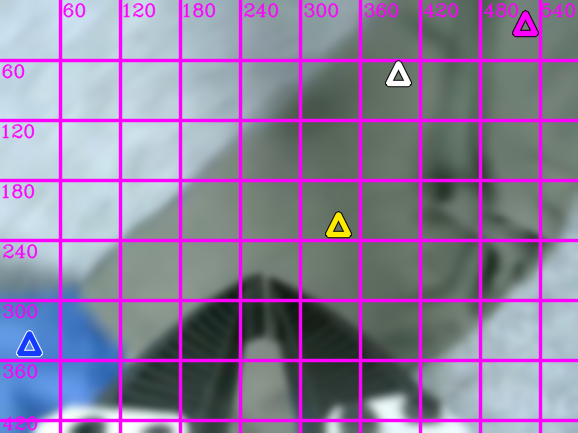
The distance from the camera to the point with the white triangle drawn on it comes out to 8.0 inches.
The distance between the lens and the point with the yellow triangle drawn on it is 8.6 inches.
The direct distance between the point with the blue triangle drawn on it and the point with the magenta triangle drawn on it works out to 11.4 inches.
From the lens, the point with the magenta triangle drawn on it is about 7.7 inches away.
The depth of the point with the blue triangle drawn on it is 8.1 inches.
